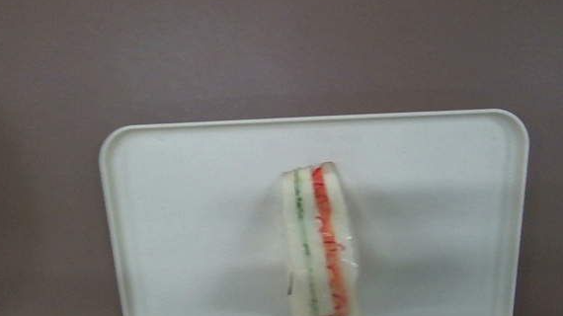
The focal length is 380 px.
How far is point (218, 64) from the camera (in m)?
0.329
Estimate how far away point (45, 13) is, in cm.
32.2
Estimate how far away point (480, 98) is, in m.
0.331
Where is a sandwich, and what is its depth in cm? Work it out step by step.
Pixel: (320, 263)
Edges: (287, 253), (355, 247)
Size in the image = √((355 − 287)² + (253 − 247)²) = 68 px
Actual size ≈ 5.5 cm
Distance from the camera = focal length × actual size / size in the image = 380 × 5.5 / 68 = 30.7 cm
